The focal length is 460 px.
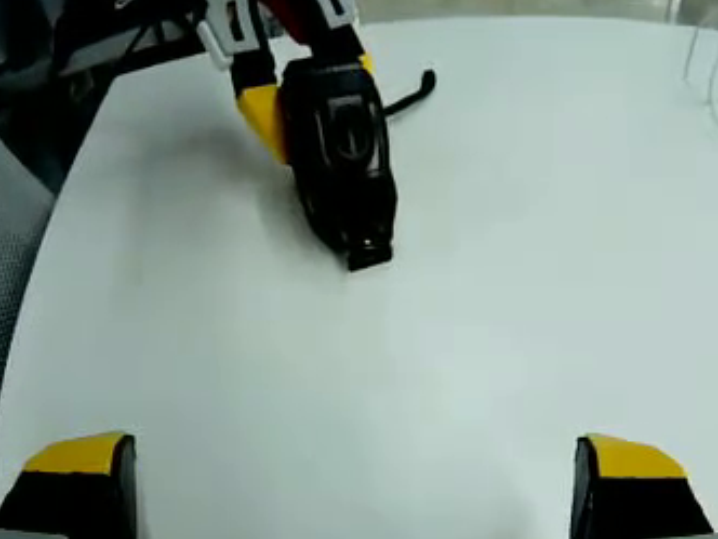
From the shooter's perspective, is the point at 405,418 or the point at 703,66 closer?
the point at 405,418

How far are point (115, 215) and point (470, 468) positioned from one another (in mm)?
262

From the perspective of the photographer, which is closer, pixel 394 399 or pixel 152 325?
pixel 394 399

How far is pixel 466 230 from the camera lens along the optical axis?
25.0cm

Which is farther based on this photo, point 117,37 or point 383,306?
point 117,37

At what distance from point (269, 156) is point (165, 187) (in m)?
0.078

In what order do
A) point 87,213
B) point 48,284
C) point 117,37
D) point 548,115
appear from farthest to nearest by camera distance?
point 117,37
point 548,115
point 87,213
point 48,284

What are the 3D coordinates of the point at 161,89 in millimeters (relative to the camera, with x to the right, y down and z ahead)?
(-211, -185, 424)

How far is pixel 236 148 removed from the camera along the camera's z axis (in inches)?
12.96

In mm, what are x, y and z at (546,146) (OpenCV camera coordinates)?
(140, -89, 311)

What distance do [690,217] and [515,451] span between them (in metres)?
0.213

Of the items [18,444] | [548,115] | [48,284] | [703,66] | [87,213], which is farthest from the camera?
[703,66]

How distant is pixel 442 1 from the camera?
2933 mm

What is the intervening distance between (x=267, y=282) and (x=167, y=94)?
0.305m

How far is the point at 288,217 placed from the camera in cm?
26.5

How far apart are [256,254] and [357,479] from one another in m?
0.132

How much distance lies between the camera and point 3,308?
228 millimetres

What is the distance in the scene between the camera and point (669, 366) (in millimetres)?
180

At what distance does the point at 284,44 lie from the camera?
0.512 metres

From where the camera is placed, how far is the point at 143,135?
35.6cm

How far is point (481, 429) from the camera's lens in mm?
170

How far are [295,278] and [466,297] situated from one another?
0.085 meters

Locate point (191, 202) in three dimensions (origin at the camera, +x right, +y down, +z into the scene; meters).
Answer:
(-0.110, -0.042, 0.283)
